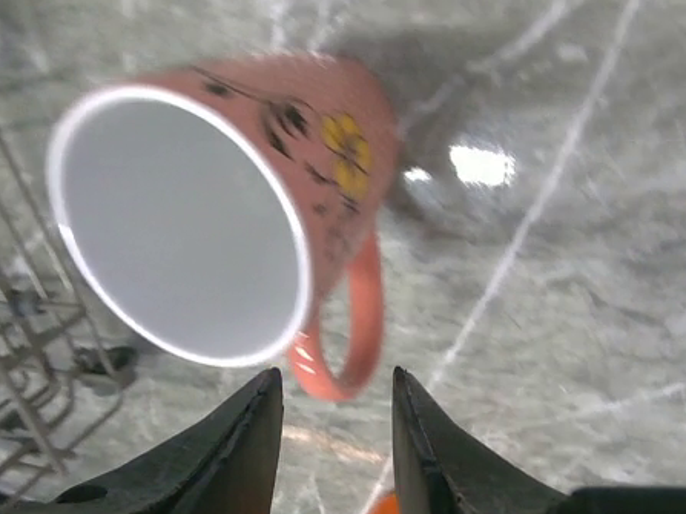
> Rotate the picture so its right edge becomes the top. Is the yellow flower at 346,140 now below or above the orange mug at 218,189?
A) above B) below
A
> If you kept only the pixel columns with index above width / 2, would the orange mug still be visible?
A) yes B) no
B
